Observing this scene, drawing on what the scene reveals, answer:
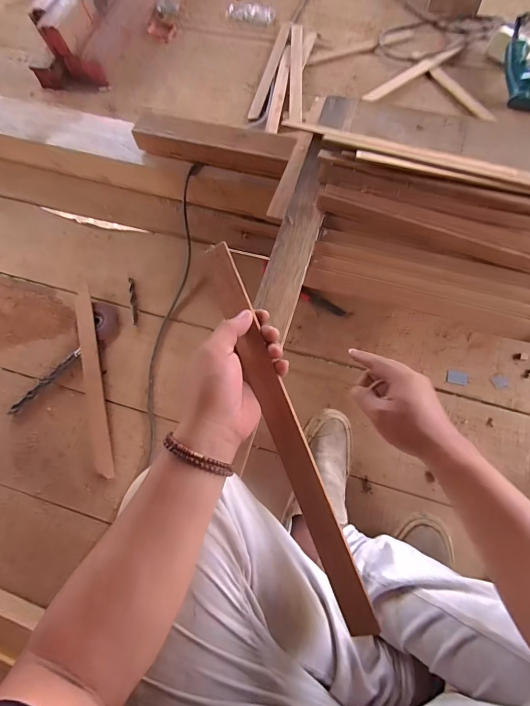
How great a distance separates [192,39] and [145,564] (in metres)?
1.336

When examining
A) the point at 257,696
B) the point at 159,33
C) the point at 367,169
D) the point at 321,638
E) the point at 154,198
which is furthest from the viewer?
the point at 159,33

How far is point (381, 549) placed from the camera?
47.4 cm

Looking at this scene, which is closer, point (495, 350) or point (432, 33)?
point (495, 350)

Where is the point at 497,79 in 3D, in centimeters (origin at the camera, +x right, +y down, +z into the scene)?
(60.6, -71.3, 93.7)

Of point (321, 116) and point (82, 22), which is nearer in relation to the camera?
point (321, 116)

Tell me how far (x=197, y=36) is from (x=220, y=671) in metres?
1.437

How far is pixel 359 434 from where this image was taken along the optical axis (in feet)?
2.153

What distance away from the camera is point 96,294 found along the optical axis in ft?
2.478

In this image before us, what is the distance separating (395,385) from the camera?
0.396 meters

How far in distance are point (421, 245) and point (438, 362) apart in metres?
0.230

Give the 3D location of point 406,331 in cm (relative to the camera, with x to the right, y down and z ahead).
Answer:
(27.8, -4.3, 70.5)

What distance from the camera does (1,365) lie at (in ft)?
2.309

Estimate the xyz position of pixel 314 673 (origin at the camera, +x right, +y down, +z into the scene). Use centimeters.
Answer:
(5.4, 35.4, 39.7)

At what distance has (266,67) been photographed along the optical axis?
986 millimetres

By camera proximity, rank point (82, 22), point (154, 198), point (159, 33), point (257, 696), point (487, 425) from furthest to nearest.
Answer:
point (159, 33) → point (82, 22) → point (154, 198) → point (487, 425) → point (257, 696)

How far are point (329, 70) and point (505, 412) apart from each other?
0.978 metres

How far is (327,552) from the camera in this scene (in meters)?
0.339

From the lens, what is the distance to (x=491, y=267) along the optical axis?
0.572 m

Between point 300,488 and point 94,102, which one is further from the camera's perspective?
point 94,102

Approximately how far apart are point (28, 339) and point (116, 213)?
0.346 m

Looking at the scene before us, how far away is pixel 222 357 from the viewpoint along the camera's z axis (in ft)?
1.041

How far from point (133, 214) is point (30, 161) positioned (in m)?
0.278
